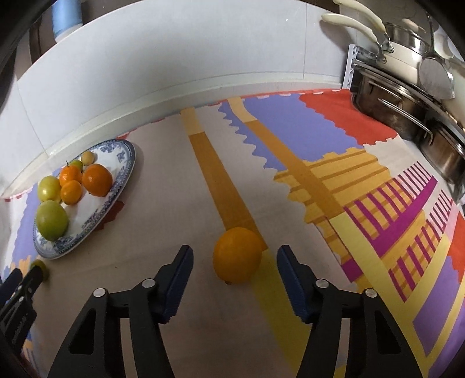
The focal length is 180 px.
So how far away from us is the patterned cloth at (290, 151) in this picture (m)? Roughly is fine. 0.21 m.
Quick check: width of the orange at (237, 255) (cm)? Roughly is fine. 3 cm.
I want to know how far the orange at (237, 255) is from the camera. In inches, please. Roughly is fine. 4 in.
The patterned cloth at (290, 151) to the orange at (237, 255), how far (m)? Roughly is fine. 0.16 m.
